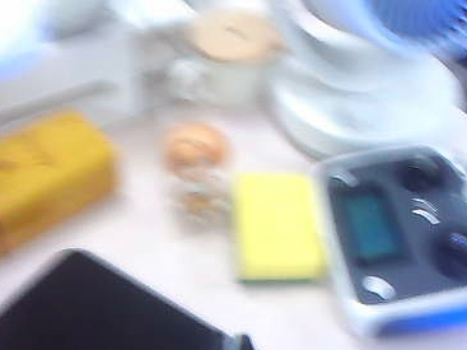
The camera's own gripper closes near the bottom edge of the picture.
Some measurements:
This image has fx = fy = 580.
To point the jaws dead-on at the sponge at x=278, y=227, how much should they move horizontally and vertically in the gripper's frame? left: 0.002 m, down: 0.248 m
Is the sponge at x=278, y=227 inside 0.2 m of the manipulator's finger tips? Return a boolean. false
